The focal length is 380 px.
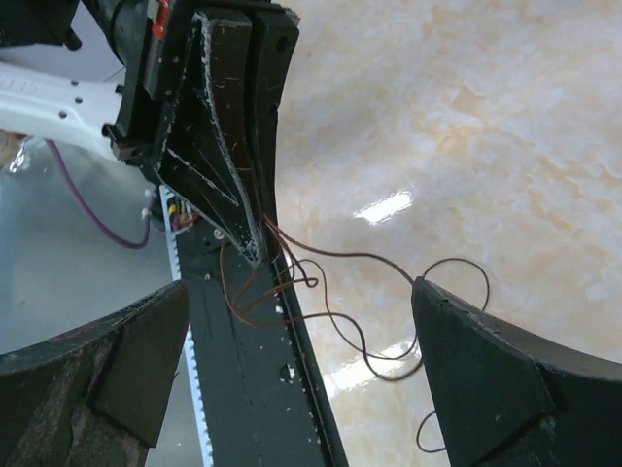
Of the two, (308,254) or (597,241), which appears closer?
(597,241)

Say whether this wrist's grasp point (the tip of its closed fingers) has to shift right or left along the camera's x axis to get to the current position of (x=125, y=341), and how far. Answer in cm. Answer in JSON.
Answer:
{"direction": "left", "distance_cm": 4.2}

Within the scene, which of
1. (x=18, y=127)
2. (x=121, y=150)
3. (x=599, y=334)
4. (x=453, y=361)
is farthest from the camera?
(x=18, y=127)

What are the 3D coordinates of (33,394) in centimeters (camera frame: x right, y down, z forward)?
(-4.6, 2.6, 6.3)

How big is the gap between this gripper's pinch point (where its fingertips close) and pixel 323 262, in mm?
255

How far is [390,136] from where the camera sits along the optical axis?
0.417 meters

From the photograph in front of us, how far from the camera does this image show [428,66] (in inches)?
16.68

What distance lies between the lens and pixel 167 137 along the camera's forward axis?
192 millimetres

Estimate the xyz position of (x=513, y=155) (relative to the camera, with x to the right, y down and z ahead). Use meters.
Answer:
(0.193, -0.077, 0.359)

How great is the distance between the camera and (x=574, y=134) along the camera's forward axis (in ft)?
1.126

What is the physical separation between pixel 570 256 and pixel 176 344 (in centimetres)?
32.3

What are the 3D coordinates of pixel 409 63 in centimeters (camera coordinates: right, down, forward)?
(11.3, -19.8, 43.4)

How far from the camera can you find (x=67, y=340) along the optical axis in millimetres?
88

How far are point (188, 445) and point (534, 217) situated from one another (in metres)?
0.406

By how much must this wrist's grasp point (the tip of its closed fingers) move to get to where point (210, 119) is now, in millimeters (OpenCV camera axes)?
(-42, -73, 22)

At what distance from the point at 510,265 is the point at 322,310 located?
180 mm

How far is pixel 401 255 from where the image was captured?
37.3cm

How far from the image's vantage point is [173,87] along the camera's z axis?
0.564 ft

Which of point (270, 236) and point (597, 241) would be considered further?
point (597, 241)

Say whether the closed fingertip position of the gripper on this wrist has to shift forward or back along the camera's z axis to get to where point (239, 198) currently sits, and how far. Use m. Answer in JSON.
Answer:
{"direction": "forward", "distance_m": 0.046}

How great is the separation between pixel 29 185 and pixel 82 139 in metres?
0.397

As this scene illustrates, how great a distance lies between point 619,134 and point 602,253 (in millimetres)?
109

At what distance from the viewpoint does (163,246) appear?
492 mm

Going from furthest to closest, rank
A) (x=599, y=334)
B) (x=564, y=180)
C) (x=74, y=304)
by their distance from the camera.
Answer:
(x=74, y=304), (x=564, y=180), (x=599, y=334)

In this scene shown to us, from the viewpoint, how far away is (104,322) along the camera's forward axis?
3.91 inches

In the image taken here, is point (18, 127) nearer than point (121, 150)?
No

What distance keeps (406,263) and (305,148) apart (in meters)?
0.186
